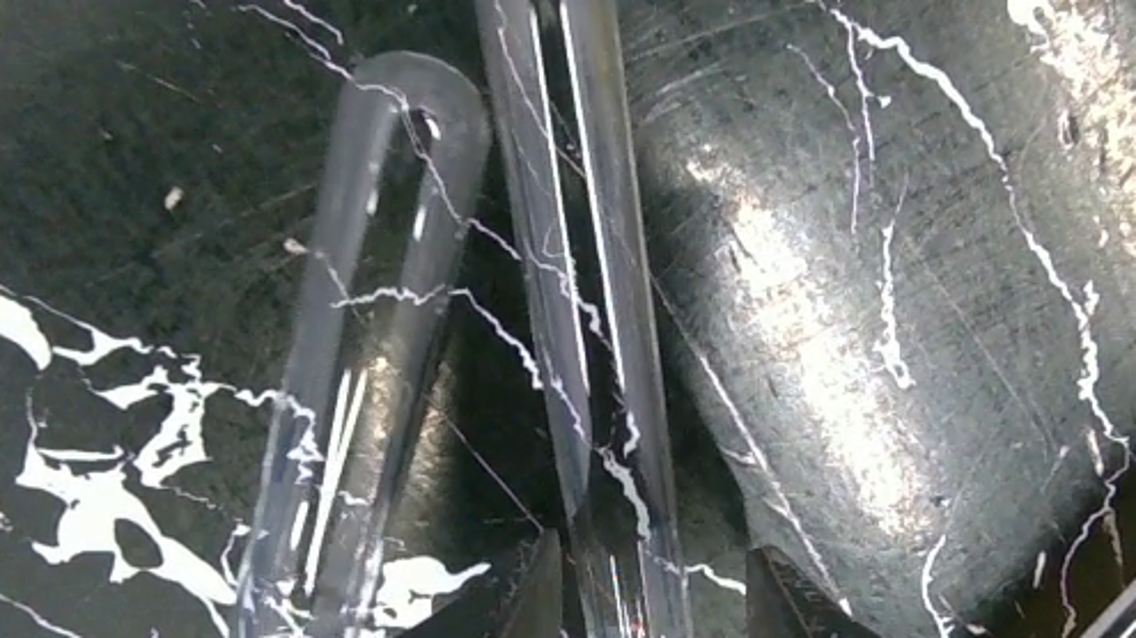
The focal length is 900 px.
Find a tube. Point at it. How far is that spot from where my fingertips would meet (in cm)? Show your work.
Where the fingertips would meet: at (659, 558), depth ≈ 14.9 cm
Tube: at (363, 354), depth ≈ 13.9 cm
Ahead = object depth − fingertip depth = 13.9 − 14.9 = -1.0 cm
Right of the fingertips ≈ -4.6 cm
Down from the fingertips ≈ -3.3 cm
Straight-line distance = √(ahead² + right² + down²) = √((-1.0)² + (-4.6)² + (-3.3)²) = 5.7 cm
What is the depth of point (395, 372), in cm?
14.1
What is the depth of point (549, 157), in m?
0.131
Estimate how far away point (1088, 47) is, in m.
0.133
